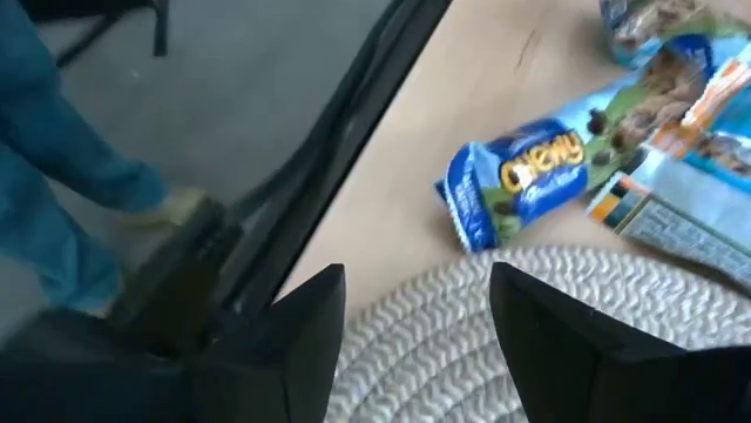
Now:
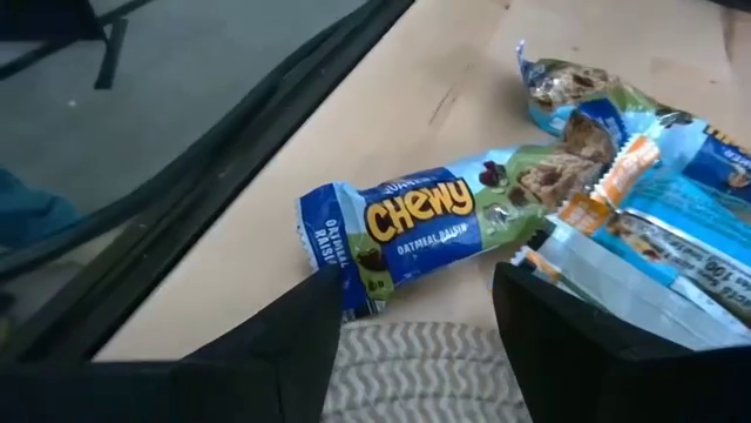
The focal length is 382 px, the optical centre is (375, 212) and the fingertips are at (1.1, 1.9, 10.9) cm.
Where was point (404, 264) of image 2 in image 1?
[529, 209]
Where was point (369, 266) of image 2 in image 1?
[501, 213]
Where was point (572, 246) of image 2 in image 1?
[663, 169]
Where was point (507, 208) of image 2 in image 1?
[610, 153]
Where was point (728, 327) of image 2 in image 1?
out of view
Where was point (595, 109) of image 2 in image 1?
[685, 43]
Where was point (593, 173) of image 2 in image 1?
[684, 107]
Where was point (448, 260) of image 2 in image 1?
[562, 200]
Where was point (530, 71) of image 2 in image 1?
[612, 9]
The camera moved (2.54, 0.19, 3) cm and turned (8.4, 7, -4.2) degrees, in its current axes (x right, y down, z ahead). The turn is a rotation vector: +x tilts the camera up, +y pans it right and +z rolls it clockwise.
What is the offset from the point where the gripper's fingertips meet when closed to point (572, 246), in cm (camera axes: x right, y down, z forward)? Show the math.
Same point in image 1: (663, 169)
Lens distortion: small, but the parallax is too slight for a reliable depth
Depth by eye ≈ 11.4 cm
Right of the camera = (x - centre x) × depth / focal length = (572 - 375) × 11.4 / 382 = 5.9 cm
Down from the camera = (y - centre y) × depth / focal length = (246 - 212) × 11.4 / 382 = 1.0 cm
From the fingertips = (right, down, depth) - fingertips = (5.9, 1.0, 11.4) - (1.1, 1.9, 10.9) = (4.8, -0.9, 0.5) cm
Would closing now pinch that exact spot? maybe
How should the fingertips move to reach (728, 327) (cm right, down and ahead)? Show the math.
Same point in image 1: out of view, so can't triangulate
Depth by eye ≈ 9.5 cm
Right of the camera = (x - centre x) × depth / focal length = (728 - 375) × 9.5 / 382 = 8.8 cm
Down from the camera = (y - centre y) × depth / focal length = (327 - 212) × 9.5 / 382 = 2.9 cm
From the fingertips = (right, down, depth) - fingertips = (8.8, 2.9, 9.5) - (1.1, 1.9, 10.9) = (7.7, 1.0, -1.4) cm
Would closing now pinch that exact spot? no
